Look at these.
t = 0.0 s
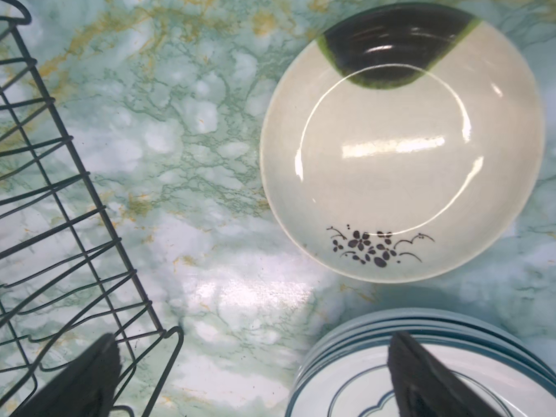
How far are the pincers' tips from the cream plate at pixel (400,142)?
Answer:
14.3 cm
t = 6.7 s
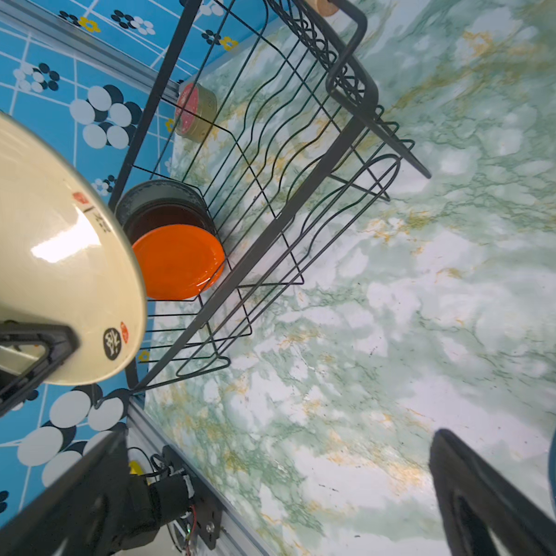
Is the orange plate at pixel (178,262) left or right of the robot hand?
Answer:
left
